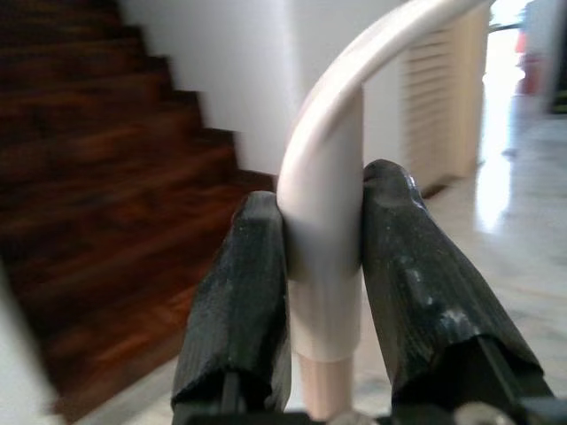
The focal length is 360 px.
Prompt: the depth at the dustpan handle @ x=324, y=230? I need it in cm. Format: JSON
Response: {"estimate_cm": 8.0}

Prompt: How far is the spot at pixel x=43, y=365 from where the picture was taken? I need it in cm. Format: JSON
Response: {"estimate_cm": 89.9}

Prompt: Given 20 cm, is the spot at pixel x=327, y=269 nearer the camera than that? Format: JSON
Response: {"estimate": true}

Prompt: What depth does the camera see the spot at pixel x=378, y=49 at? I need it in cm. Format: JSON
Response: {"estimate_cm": 6.1}

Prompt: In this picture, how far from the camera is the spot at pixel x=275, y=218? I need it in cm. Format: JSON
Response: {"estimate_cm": 7.8}

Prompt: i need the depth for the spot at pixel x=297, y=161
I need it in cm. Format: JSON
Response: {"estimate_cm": 7.5}

